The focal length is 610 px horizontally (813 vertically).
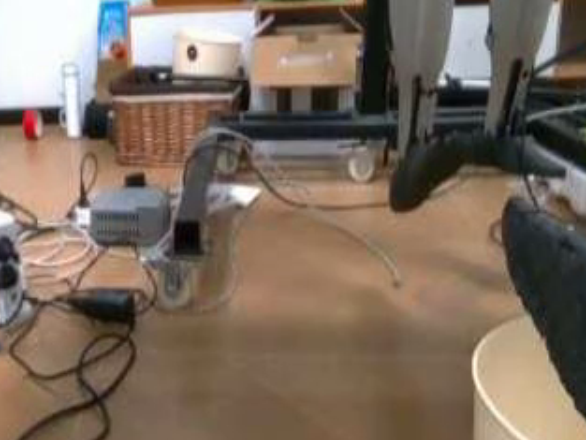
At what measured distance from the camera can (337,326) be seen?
3.730ft

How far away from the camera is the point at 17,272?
1052 millimetres

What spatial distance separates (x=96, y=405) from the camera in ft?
2.969

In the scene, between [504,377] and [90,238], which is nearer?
[504,377]

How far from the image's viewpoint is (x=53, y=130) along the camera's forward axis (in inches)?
93.99

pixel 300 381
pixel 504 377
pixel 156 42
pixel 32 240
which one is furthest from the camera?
pixel 156 42

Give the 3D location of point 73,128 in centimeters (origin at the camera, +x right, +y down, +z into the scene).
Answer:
(-86.8, -27.7, 229.5)

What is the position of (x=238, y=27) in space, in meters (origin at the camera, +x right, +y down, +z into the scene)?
(-0.195, -0.518, 2.141)

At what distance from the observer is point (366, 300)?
122.5 centimetres

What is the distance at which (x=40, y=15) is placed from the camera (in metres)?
2.403

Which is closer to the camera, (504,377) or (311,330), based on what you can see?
(504,377)

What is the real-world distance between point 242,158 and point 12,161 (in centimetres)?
83.0

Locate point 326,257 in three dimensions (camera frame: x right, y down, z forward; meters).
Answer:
(0.070, 0.060, 1.389)

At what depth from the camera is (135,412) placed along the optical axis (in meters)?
0.895

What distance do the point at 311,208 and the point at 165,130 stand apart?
1.885ft

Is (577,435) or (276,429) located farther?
(276,429)

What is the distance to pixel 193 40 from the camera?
190.3cm

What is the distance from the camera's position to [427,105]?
1108 mm

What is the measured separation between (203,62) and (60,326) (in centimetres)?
100.9

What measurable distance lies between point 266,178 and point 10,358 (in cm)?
97.9

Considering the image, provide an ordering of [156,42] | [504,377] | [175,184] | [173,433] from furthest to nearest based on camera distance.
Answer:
[156,42] > [175,184] > [173,433] > [504,377]

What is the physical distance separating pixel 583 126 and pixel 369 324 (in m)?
1.059

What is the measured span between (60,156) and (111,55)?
1.220 feet
